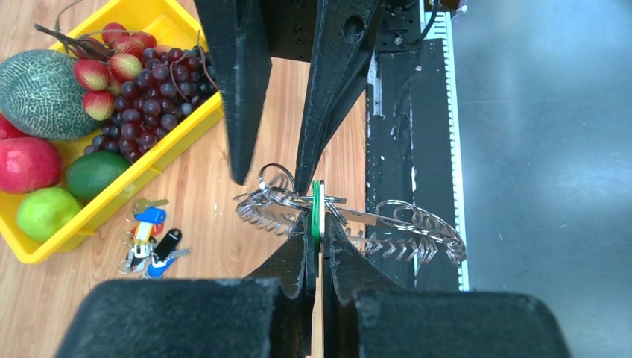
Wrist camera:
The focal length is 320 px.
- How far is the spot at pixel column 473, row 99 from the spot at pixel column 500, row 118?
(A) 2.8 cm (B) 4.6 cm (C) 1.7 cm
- B
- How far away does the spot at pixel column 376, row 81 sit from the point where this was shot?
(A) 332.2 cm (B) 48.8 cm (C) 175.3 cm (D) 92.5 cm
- B
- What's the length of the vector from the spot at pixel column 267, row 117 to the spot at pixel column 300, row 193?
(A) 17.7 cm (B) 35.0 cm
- B
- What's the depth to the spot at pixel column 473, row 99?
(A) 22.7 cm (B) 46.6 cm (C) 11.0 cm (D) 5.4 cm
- B
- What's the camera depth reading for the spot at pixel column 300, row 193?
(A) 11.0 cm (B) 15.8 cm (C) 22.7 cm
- B
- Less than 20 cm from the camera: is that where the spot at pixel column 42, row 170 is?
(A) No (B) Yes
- A
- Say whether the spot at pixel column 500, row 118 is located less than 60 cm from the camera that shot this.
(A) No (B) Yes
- B
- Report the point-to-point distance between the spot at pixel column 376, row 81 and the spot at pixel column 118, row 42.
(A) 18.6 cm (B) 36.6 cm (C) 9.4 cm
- B
